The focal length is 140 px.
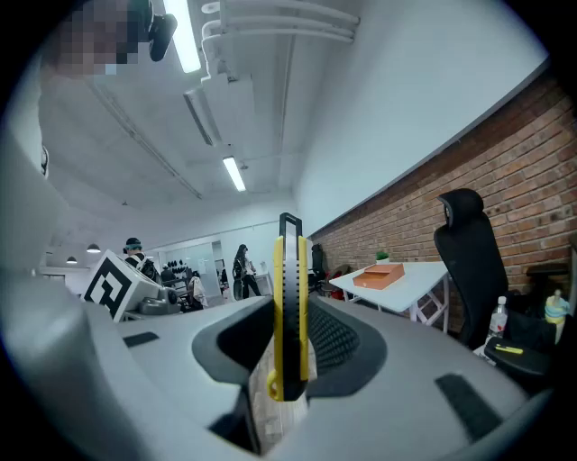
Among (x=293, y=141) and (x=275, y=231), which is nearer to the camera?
(x=293, y=141)

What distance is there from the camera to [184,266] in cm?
457.1

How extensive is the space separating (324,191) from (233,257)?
307.4cm

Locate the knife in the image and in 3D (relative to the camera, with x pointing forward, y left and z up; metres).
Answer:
(290,305), at (0.103, 0.000, -0.062)

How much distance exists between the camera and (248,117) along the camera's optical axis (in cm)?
141.6

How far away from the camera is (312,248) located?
3501mm

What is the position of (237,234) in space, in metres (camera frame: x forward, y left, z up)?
(3.877, 1.576, -0.128)

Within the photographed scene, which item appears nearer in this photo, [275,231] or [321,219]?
[321,219]

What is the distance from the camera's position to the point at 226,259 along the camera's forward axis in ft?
12.195

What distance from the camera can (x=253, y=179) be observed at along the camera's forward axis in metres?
3.497

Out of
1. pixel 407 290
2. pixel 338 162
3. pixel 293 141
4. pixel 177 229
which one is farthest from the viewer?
pixel 177 229

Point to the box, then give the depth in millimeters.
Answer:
(379, 275), 799 millimeters

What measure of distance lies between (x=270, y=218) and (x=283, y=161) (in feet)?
5.591

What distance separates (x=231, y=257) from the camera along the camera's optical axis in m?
3.741

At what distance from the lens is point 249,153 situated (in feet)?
8.625

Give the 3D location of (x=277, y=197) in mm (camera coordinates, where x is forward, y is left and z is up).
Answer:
(4186, 425, 1025)

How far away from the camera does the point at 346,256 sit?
2190 millimetres

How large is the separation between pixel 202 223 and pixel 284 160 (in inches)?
121.33

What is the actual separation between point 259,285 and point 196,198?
3409mm
